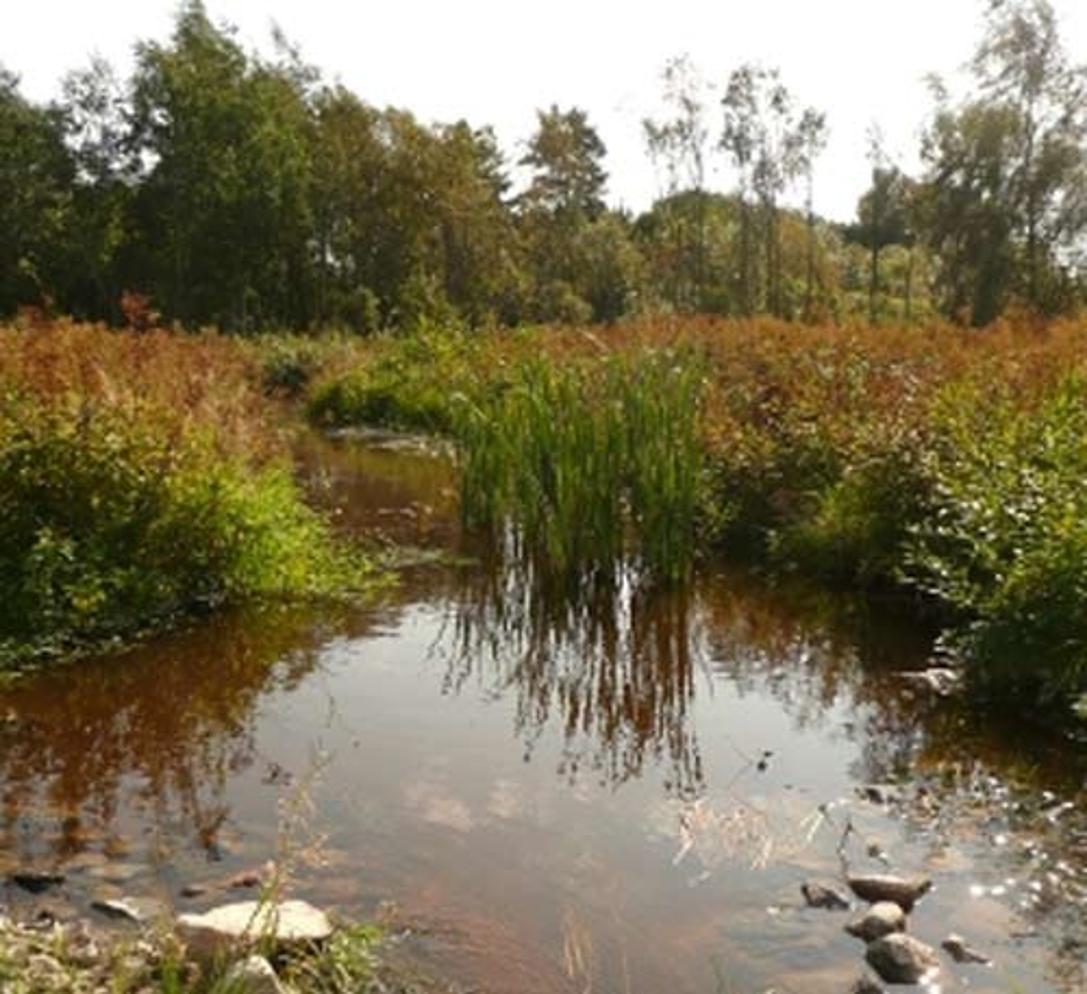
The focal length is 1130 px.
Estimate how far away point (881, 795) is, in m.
4.676
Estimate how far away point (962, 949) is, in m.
3.422
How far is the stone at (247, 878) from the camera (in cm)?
376.4
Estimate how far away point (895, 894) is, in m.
3.775
